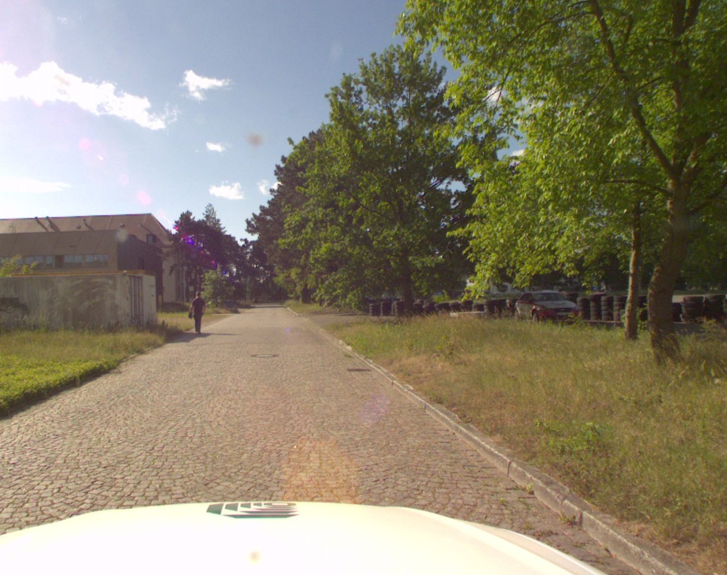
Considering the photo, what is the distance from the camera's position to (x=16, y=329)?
17521 millimetres

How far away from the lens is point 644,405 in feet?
21.0

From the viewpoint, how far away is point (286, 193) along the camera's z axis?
47118 mm

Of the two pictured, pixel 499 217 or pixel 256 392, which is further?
pixel 499 217

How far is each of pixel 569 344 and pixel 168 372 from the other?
8031mm

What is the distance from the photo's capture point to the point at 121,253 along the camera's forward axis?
208ft

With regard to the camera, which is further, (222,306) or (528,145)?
(222,306)

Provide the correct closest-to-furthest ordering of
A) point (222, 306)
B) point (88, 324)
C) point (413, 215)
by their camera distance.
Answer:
point (88, 324) → point (413, 215) → point (222, 306)

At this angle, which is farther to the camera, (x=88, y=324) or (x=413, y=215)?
(x=413, y=215)

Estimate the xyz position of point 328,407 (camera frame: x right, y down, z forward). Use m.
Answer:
(-0.55, 1.66, 7.71)

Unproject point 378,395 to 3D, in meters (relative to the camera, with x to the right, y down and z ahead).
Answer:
(0.14, 1.67, 8.79)

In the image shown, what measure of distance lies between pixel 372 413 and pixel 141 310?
17.8 m

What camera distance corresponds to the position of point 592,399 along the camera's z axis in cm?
638

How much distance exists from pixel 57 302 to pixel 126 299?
111 inches

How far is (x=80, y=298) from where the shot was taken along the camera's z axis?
1999cm

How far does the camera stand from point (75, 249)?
61.1m

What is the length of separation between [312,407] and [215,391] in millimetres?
1985

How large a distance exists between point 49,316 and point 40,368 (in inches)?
440

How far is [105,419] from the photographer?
6.57 metres

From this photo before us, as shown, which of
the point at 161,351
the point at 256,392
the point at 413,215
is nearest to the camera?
the point at 256,392

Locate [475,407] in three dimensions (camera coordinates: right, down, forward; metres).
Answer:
(1.27, 1.45, 7.15)

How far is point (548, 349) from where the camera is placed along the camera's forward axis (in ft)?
33.2

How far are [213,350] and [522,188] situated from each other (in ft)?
33.5
